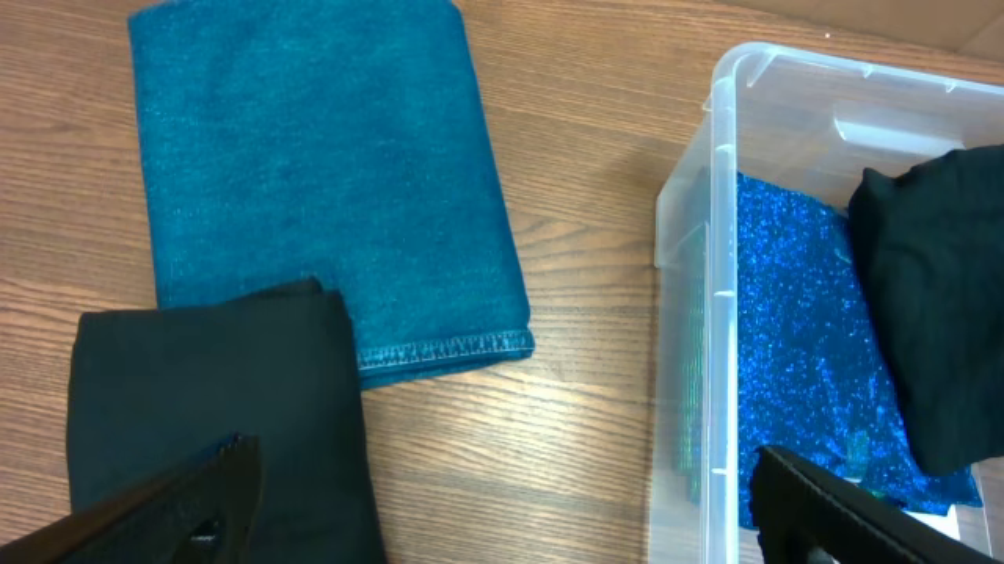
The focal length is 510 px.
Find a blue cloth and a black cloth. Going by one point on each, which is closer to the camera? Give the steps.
Blue cloth: pixel (322, 177), depth ~ 32.6 cm
Black cloth: pixel (193, 375), depth ~ 25.9 cm
Depths: 25.9 < 32.6
Closer: black cloth
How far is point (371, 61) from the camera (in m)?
0.345
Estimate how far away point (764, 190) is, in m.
0.357
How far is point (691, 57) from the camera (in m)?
0.450
